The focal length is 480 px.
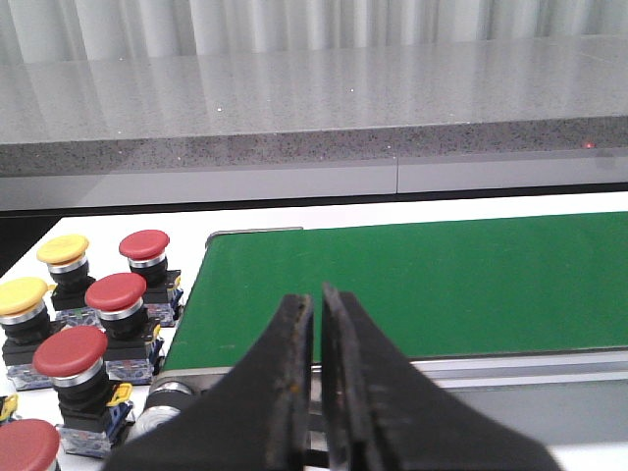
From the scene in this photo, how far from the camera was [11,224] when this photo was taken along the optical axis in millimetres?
606

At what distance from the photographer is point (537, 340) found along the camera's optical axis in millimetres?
266

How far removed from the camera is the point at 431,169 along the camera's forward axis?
57.5cm

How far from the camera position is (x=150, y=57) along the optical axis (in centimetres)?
107.1

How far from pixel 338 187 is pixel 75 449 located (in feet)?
1.251

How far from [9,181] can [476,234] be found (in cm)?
54.2

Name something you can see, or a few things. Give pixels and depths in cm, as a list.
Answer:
- buttons (117, 295): 31.6 cm

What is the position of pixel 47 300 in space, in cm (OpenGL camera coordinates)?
(-24.2, -7.9, -43.9)

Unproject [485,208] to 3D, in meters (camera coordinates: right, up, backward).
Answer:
(0.197, 0.006, -0.557)

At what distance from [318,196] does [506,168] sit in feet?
0.745

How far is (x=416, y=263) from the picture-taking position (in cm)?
34.2

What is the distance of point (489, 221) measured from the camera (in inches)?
15.32

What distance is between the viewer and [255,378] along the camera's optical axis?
74mm

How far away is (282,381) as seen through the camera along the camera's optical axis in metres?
0.074

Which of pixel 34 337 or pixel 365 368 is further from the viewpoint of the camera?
pixel 34 337

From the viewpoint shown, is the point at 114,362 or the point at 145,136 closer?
the point at 114,362

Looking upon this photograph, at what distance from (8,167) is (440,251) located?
1.694ft

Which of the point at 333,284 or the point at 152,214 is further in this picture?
the point at 152,214
